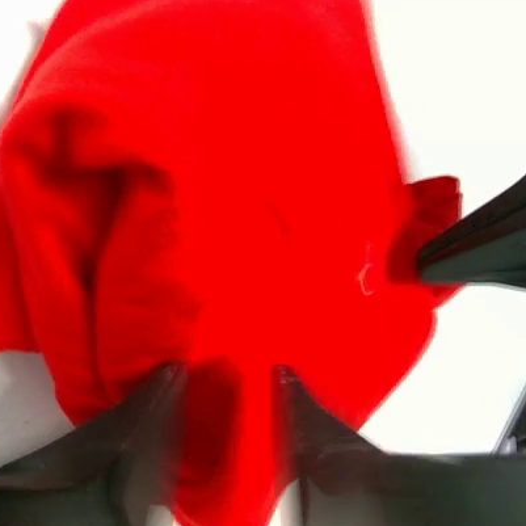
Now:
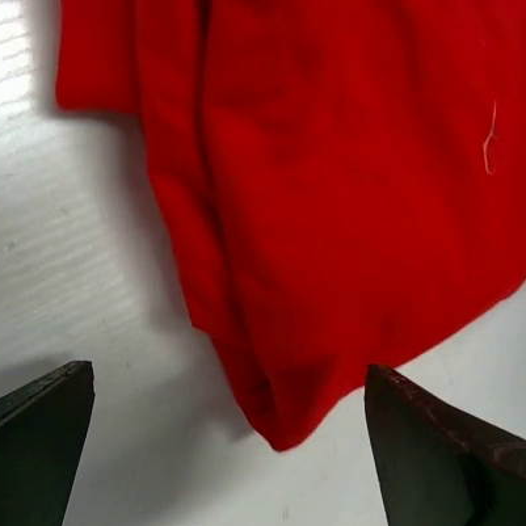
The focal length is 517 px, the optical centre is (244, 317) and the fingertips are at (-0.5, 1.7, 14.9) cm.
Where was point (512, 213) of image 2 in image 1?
[392, 315]
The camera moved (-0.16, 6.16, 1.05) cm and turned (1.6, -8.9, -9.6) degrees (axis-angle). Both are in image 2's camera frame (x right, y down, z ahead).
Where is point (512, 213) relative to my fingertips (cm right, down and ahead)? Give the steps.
Match in image 1: (392, 315)
Lens distortion: small
Corrected for the turn = (392, 315) rotated by (-1.6, 8.9, 9.6) degrees = (480, 363)
Parallax in y = 363 - 213 = 150 px
Pixels from centre = 363 - 317 = 46 px
Depth = (focal length * move down - pixels from centre * move ahead) / parallax = (517 * 6.16 - 46 * 1.05) / 150 = (3184.72 - 48.3) / 150 = 3136.42 / 150 = 20.9 cm
Right of the camera = (x - centre x) * depth / focal length = (512 - 244) * 20.9 / 517 = 10.8 cm
Down from the camera = (y - centre y) * depth / focal length = (213 - 317) * 20.9 / 517 = -4.2 cm
From the fingertips = (right, down, depth) - fingertips = (10.8, -4.2, 20.9) - (-0.5, 1.7, 14.9) = (11.3, -5.9, 6.0) cm
Between the fingers? no
